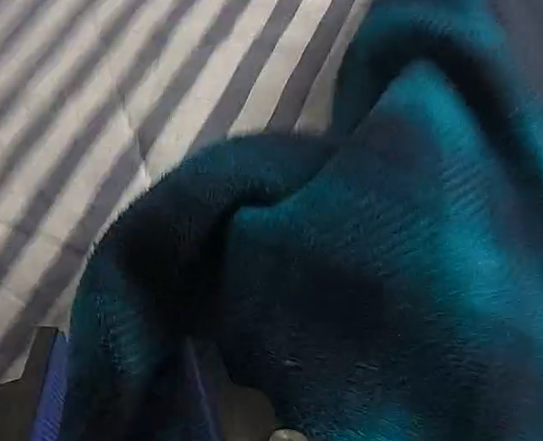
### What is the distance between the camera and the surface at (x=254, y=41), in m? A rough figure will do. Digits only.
0.20

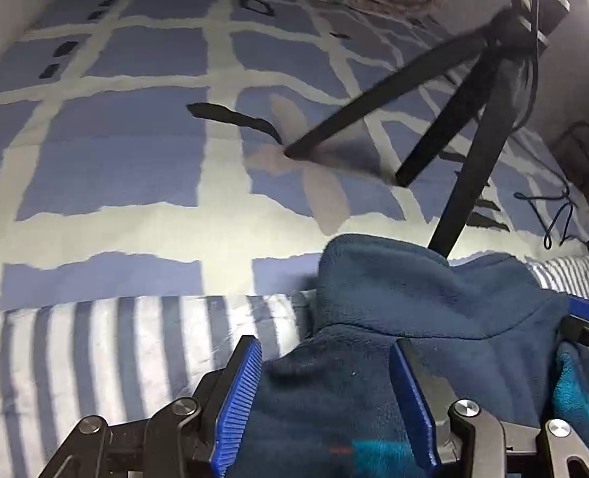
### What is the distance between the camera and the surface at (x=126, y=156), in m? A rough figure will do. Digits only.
0.19

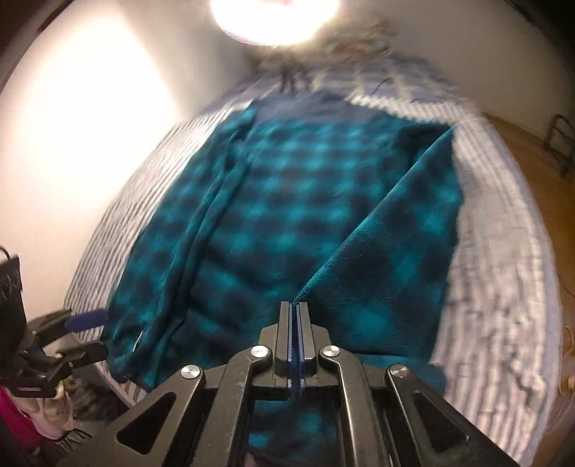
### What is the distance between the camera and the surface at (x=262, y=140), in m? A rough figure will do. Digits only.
0.39

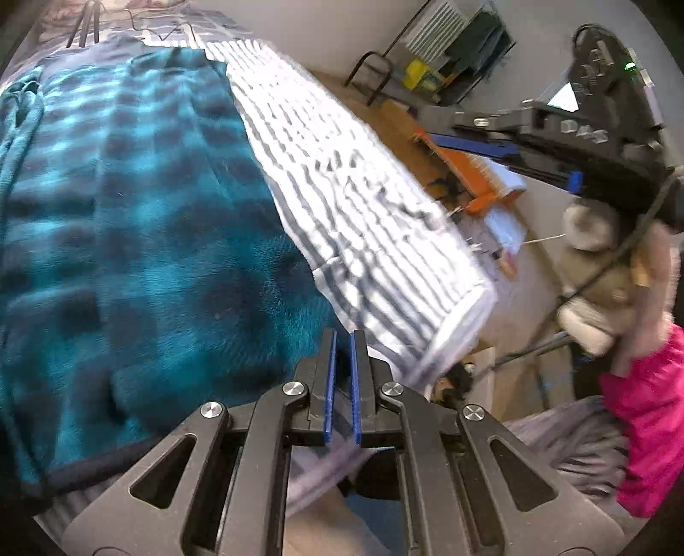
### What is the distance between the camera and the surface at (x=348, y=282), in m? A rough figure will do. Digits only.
0.22

